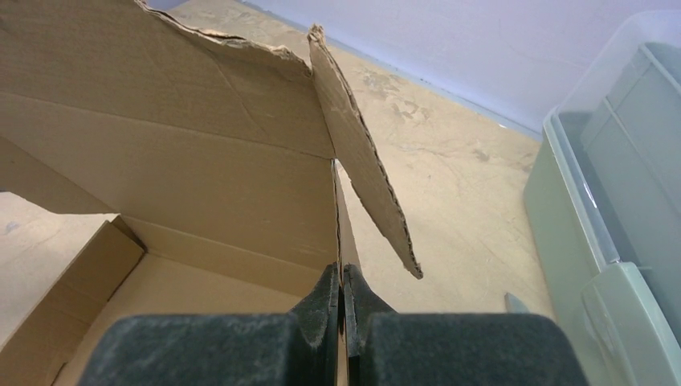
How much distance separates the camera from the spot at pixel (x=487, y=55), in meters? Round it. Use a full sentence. The camera's distance to the spot at pixel (x=487, y=55) comes out to 0.48 meters.
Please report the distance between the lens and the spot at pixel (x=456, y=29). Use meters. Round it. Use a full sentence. The camera is separated from the spot at pixel (x=456, y=29) by 0.48 meters.
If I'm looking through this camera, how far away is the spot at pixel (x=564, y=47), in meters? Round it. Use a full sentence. The camera is separated from the spot at pixel (x=564, y=47) by 0.41 meters.
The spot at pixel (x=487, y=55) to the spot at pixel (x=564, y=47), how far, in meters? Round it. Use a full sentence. The direct distance between the spot at pixel (x=487, y=55) and the spot at pixel (x=564, y=47) works out to 0.10 meters.
